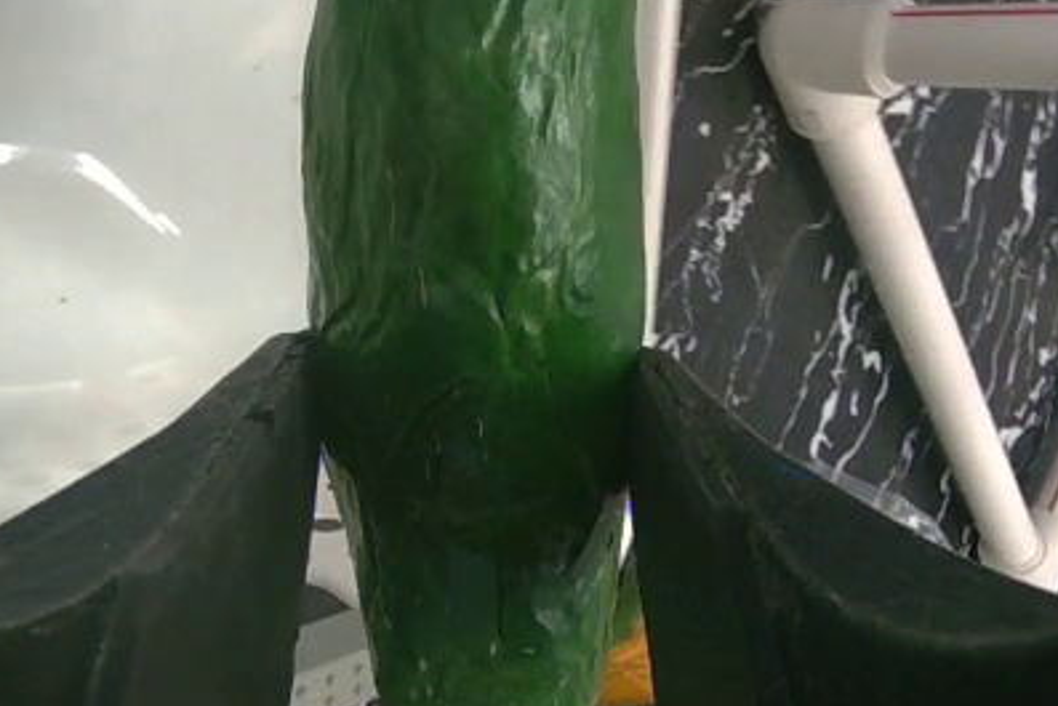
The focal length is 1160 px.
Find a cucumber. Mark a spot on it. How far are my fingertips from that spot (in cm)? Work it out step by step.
Where the fingertips would meet: at (469, 372), depth ≈ 14.9 cm
Cucumber: at (473, 145), depth ≈ 11.6 cm
Ahead = object depth − fingertip depth = 11.6 − 14.9 = -3.3 cm
Right of the fingertips ≈ 0.1 cm
Down from the fingertips ≈ -2.7 cm
Straight-line distance = √(ahead² + right² + down²) = √((-3.3)² + 0.1² + (-2.7)²) = 4.3 cm
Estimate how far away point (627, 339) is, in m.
0.132
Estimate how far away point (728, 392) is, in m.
0.424
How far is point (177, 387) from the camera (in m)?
0.269
